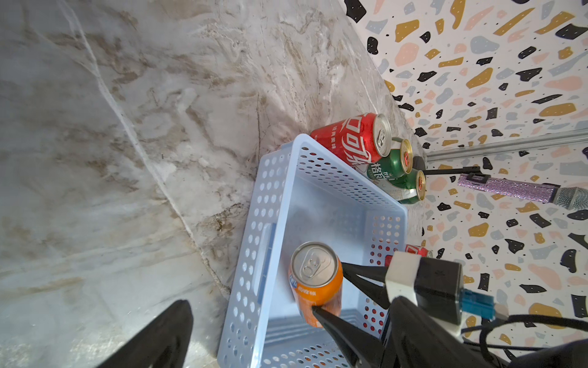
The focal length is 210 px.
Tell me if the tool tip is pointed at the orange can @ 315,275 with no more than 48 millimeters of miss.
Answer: No
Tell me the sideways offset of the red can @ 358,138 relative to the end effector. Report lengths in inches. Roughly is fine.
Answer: 3 inches right
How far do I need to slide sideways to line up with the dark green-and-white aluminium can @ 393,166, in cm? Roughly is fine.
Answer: 16 centimeters right
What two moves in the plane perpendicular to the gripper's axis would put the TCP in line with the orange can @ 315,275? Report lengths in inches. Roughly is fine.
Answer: 1 inch right, then 4 inches down
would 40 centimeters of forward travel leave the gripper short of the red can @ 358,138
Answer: No
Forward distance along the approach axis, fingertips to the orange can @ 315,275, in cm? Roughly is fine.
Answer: 11 centimeters
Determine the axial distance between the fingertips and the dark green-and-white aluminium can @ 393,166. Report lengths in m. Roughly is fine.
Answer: 0.24 meters
